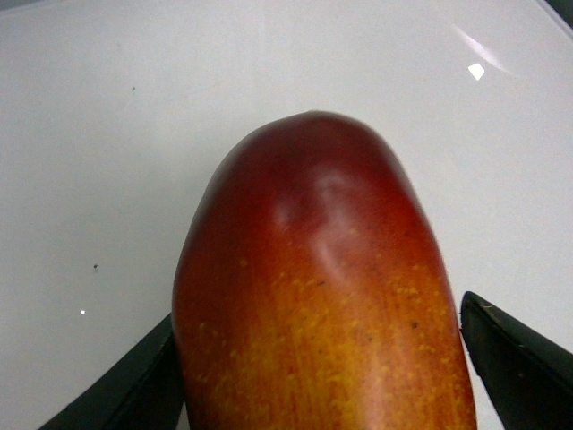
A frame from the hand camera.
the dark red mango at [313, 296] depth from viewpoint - 0.064 m.
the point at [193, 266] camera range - 0.075 m.
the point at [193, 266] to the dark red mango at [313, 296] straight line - 0.027 m.
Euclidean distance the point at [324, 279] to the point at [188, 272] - 0.030 m.
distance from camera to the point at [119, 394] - 0.064 m.
